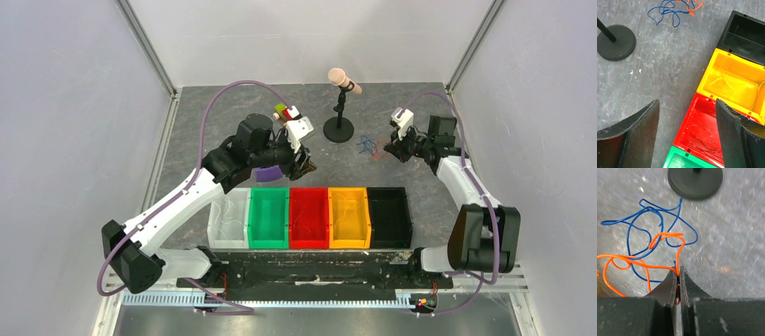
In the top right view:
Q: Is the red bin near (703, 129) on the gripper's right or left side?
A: Right, no doubt.
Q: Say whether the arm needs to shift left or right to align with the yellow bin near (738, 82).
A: Going by the photo, right.
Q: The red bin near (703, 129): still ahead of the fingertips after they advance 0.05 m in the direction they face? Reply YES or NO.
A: YES
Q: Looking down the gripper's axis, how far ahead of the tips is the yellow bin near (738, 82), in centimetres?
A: Around 19.1 cm to go.
